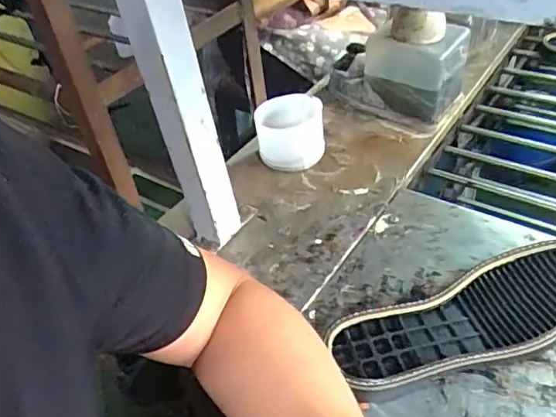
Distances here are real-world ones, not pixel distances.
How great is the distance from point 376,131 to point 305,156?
16.5cm

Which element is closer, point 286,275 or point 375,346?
point 375,346

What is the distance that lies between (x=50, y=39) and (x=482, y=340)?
1.673 feet

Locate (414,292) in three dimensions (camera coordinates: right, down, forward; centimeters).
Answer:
(14.0, 8.5, 53.1)

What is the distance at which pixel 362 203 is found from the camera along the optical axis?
645 millimetres

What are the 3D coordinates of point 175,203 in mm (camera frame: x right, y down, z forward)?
(-121, -6, 619)

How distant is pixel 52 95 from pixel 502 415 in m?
0.544

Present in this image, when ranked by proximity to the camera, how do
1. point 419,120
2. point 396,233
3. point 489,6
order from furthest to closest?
point 419,120 > point 396,233 > point 489,6

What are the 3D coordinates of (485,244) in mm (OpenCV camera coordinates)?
(226, 40, 566)

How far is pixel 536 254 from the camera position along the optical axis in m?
0.529

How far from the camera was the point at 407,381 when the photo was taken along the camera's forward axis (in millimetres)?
434

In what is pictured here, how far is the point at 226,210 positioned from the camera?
59.4cm

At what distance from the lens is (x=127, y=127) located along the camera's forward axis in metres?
0.586

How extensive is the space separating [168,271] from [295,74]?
96.2 centimetres

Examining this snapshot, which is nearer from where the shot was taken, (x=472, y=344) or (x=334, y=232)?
(x=472, y=344)

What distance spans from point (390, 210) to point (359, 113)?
0.225 metres

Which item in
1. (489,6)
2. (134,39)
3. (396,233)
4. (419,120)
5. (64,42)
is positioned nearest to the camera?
(489,6)

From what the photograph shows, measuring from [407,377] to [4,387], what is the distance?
0.306m

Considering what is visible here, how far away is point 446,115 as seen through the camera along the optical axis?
745mm

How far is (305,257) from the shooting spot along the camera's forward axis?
0.583 m

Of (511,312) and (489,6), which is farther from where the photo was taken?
(511,312)

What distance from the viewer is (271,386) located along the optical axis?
0.334 m

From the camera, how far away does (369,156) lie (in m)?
0.723
